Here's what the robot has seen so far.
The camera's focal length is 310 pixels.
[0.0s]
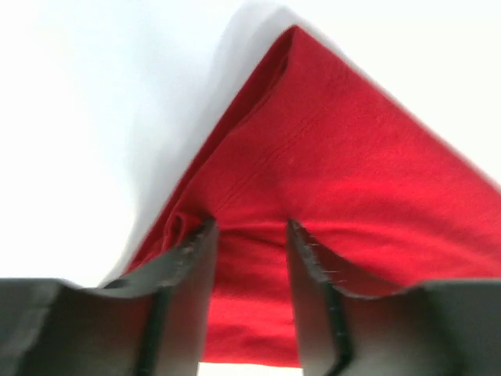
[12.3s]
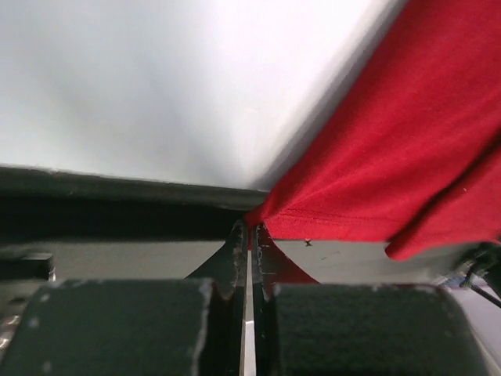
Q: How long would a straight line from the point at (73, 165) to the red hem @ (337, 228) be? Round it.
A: Looks like 13 centimetres.
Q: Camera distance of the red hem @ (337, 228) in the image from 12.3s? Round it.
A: About 17 centimetres.
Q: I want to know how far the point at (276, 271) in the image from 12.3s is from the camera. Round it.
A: Approximately 8 centimetres.
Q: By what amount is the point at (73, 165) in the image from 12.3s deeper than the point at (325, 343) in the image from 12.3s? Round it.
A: Looks like 7 centimetres.
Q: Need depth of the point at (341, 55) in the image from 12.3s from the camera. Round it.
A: 10 centimetres or so.
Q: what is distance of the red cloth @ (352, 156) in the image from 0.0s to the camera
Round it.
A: Depth: 14 centimetres.
